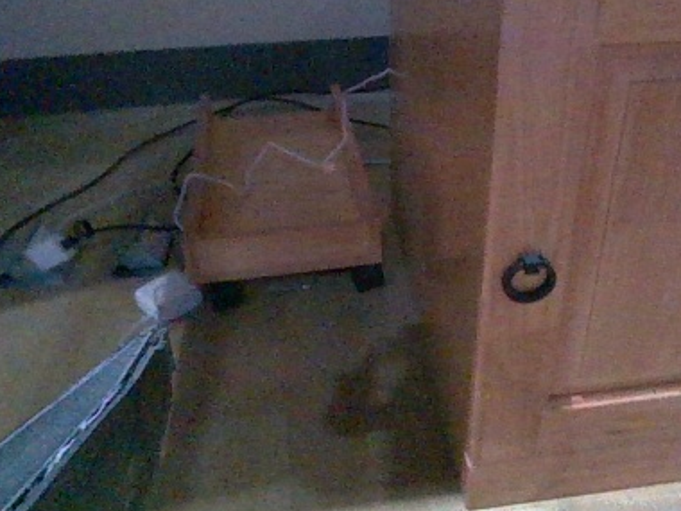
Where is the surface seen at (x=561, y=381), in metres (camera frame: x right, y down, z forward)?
(0.176, 0.099, 0.563)

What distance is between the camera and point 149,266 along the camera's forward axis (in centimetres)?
114.0

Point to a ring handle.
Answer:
(527, 277)

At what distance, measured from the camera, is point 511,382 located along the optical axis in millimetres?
560

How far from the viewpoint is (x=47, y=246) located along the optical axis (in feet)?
3.91

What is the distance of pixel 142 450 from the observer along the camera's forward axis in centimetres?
9.5

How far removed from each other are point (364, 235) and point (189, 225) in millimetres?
235

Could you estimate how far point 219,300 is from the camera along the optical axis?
99.4cm

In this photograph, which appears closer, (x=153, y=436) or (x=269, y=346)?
(x=153, y=436)

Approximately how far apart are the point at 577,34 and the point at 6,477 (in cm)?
39.7

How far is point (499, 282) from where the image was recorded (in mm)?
511

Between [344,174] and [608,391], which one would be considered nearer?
[608,391]

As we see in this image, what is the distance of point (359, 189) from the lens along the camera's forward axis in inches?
40.82

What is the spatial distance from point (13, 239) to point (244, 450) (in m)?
0.67

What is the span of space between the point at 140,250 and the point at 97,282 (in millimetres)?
89

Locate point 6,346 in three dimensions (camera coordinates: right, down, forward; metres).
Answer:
(-0.444, 0.120, 0.999)

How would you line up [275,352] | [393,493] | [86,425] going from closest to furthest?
1. [86,425]
2. [393,493]
3. [275,352]

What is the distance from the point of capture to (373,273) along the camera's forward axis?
3.292 ft
